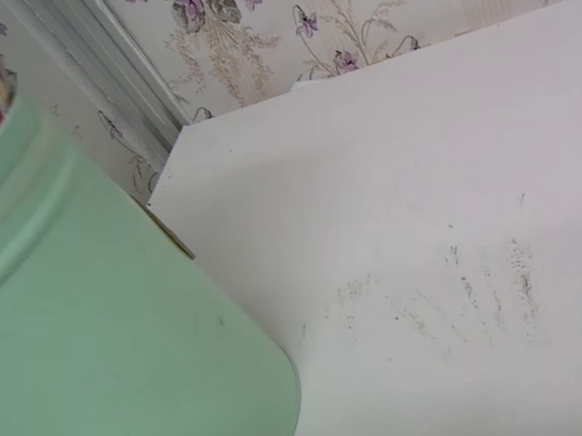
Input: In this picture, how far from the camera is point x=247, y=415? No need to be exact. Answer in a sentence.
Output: Looking through the camera, point x=247, y=415 is about 23 cm away.
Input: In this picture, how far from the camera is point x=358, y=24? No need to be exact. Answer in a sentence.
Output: Looking through the camera, point x=358, y=24 is about 47 cm away.
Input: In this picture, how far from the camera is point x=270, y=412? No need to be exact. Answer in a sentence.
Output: Looking through the camera, point x=270, y=412 is about 24 cm away.
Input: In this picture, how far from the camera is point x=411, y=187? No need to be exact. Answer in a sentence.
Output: Looking through the camera, point x=411, y=187 is about 33 cm away.
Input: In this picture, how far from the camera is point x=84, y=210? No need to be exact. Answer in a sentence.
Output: Looking through the camera, point x=84, y=210 is about 19 cm away.
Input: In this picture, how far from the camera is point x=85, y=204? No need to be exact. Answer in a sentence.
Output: Looking through the camera, point x=85, y=204 is about 19 cm away.
